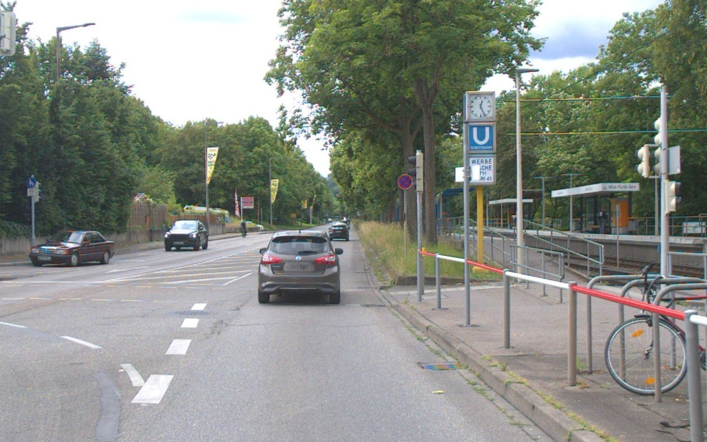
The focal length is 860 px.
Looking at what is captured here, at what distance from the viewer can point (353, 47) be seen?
23497 mm

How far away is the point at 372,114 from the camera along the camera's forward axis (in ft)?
117

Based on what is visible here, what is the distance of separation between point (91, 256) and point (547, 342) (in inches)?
1023

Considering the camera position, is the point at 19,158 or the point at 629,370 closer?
the point at 629,370

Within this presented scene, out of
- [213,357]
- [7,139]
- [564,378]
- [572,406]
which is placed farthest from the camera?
[7,139]

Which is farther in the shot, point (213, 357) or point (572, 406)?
point (213, 357)

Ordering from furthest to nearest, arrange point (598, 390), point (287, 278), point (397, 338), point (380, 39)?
point (380, 39) → point (287, 278) → point (397, 338) → point (598, 390)

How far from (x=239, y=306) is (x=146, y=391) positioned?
965 centimetres

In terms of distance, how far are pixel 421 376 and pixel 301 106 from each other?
91.2 ft

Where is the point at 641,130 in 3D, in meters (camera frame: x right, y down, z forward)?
(16.78, -5.03, 50.88)

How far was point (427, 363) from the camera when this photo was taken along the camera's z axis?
1051 cm

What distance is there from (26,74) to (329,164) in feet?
137

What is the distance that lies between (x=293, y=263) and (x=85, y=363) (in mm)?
7686

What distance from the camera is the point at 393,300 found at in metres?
19.4

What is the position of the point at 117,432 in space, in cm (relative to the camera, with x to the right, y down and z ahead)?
(-183, 156, 656)

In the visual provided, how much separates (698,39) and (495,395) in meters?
33.3

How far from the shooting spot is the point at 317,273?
17.4 meters

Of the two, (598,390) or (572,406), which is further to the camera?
(598,390)

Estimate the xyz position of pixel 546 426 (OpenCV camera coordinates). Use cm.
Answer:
(154, 157, 694)

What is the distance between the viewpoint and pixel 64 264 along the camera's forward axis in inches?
1273

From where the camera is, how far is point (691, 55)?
1469 inches

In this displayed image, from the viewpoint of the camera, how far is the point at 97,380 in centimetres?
884

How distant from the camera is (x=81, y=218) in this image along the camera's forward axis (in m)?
45.2
